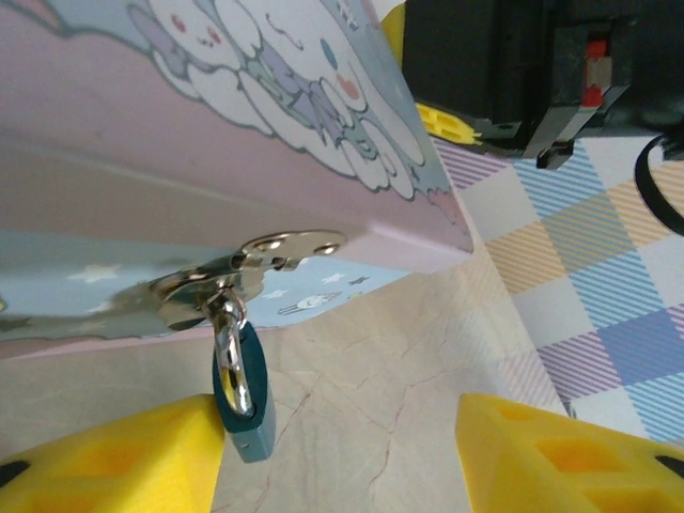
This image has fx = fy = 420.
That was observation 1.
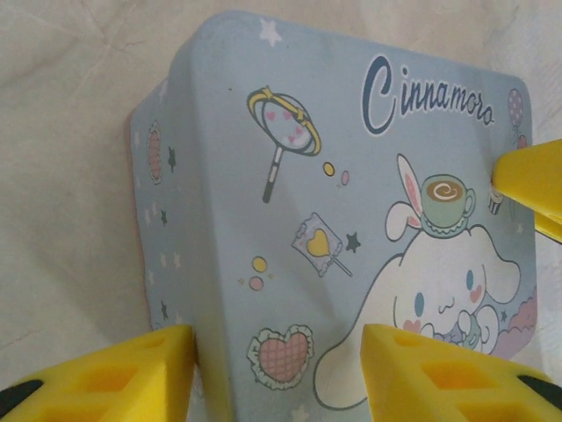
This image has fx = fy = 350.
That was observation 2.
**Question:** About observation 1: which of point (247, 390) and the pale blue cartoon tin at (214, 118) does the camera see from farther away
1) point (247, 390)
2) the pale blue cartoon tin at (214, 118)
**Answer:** 1) point (247, 390)

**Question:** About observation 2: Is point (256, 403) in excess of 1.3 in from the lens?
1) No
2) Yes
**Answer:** 2) Yes

